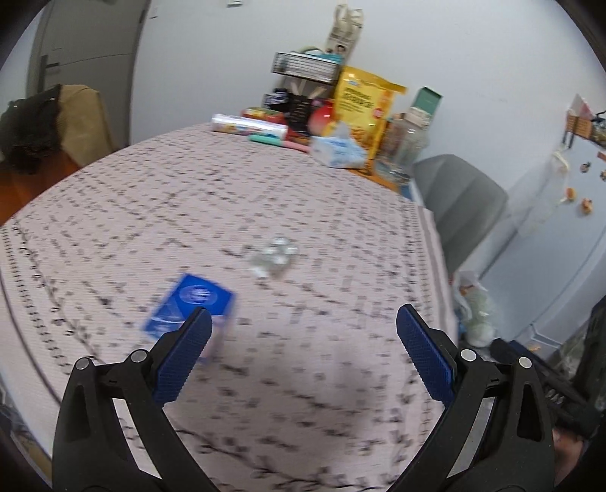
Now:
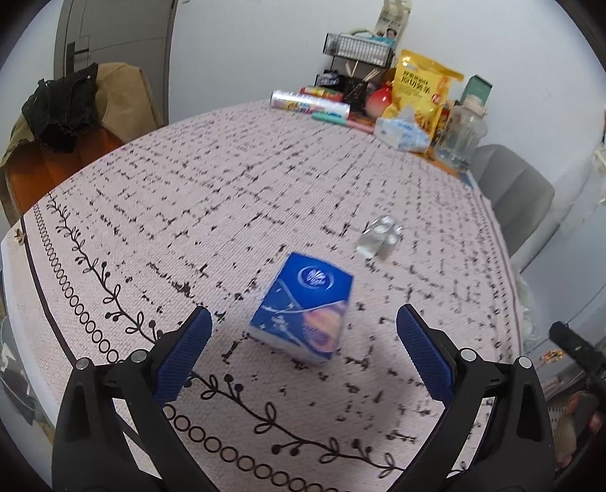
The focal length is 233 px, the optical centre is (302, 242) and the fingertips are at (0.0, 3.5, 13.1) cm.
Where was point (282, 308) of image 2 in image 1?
[169, 319]
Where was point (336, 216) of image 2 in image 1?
[240, 238]
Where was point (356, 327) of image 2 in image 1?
[236, 340]
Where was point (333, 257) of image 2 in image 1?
[226, 277]
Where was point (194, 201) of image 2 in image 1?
[122, 228]
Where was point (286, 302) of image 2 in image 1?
[173, 315]
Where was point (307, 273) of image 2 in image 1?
[194, 291]
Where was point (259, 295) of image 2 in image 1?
[158, 308]
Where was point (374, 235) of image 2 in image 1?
[261, 256]
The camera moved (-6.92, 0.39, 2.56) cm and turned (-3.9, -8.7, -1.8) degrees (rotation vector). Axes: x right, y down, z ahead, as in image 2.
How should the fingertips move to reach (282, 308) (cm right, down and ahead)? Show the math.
Same point in image 1: (169, 319)
Lens distortion: too large to triangulate
Estimated depth ≈ 14.2 cm
Right of the camera = (x − centre x) × depth / focal length = (282 − 302) × 14.2 / 233 = -1.2 cm
Down from the camera = (y − centre y) × depth / focal length = (308 − 242) × 14.2 / 233 = 4.0 cm
Offset = (right, down, depth) − fingertips = (-1.2, 4.0, 14.2) − (0.0, 3.5, 13.1) = (-1.2, 0.5, 1.1) cm
Between the fingers? maybe
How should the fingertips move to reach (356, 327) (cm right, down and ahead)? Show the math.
Same point in image 1: (236, 340)
Lens distortion: too large to triangulate
Estimated depth ≈ 16.3 cm
Right of the camera ≈ 4.0 cm
Down from the camera ≈ 6.4 cm
Offset = (right, down, depth) − fingertips = (4.0, 6.4, 16.3) − (0.0, 3.5, 13.1) = (4.0, 2.9, 3.2) cm
Between the fingers? no
